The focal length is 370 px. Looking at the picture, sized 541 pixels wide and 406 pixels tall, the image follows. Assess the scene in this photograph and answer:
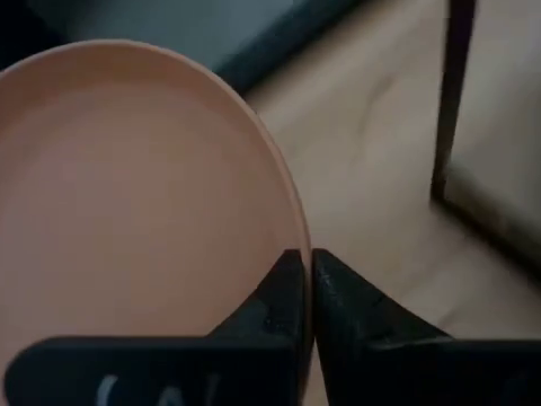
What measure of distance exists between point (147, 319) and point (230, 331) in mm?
84

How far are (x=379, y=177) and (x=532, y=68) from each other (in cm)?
11.0

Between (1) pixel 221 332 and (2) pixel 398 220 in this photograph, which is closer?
(1) pixel 221 332

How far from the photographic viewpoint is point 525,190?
0.612 ft

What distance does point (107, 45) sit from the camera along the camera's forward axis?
0.131 metres

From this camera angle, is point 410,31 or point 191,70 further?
point 410,31

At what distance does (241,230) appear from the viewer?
4.94 inches

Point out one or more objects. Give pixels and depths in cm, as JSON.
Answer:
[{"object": "peach plate", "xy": [99, 214], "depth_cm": 14.2}]

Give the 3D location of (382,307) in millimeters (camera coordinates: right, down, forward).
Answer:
(21, 20, 68)

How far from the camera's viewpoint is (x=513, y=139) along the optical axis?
0.651 feet

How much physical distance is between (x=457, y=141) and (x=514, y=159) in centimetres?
3.1

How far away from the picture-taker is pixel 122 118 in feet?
0.461

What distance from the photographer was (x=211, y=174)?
131 mm

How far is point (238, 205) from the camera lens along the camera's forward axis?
12.6 centimetres

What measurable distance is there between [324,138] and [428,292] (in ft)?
0.376

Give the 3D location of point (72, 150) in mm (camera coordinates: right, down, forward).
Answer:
(-79, -21, 146)

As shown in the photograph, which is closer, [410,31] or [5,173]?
[5,173]

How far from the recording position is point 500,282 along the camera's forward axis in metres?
0.175
